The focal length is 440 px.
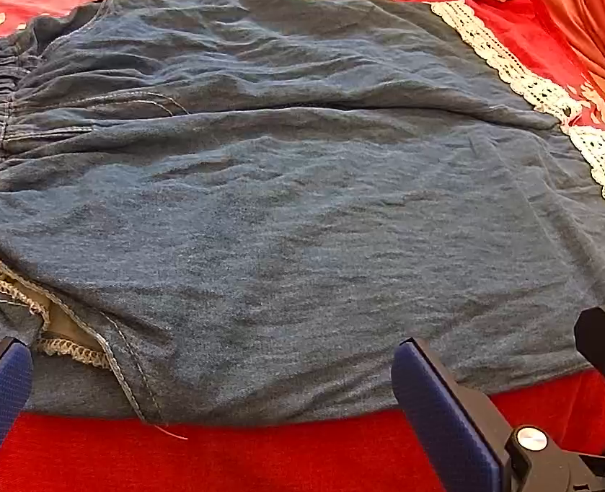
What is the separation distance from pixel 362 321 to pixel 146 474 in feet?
0.333

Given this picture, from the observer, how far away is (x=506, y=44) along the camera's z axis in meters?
0.448

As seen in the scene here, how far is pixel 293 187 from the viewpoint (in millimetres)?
209

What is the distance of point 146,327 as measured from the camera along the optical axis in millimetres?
134

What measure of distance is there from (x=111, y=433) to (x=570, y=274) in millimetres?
247

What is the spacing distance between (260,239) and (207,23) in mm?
200

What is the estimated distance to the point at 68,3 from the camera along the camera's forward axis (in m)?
0.290

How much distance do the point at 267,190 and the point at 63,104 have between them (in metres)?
0.121

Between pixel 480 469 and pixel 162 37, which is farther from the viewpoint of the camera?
pixel 162 37

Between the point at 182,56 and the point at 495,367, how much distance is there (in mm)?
254

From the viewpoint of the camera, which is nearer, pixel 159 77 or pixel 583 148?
pixel 159 77

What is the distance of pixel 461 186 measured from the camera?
0.816 feet

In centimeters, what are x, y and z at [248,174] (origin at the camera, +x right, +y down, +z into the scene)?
(-2.5, -3.4, 20.5)

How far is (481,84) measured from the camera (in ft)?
1.210

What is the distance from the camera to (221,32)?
29.1 cm

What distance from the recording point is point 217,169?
203 mm

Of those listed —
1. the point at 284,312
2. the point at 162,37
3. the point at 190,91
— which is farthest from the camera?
the point at 162,37

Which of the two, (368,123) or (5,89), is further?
(368,123)

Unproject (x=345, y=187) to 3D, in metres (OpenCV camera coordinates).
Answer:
(0.022, -0.029, 0.223)

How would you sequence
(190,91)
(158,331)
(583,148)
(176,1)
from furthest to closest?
1. (583,148)
2. (176,1)
3. (190,91)
4. (158,331)

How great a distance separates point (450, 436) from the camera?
8.5 cm

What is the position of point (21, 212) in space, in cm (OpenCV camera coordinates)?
(-10.9, -1.2, 14.8)

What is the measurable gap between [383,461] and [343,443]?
2.2cm
